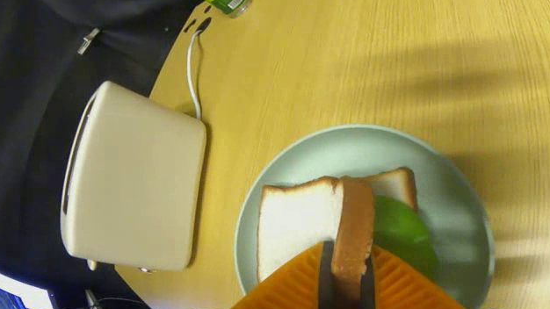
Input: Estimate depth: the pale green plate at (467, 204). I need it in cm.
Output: approx. 14.7 cm
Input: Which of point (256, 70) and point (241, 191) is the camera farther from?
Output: point (256, 70)
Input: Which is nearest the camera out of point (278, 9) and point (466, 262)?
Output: point (466, 262)
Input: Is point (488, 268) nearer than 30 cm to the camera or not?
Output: yes
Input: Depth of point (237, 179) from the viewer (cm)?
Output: approx. 34.1 cm
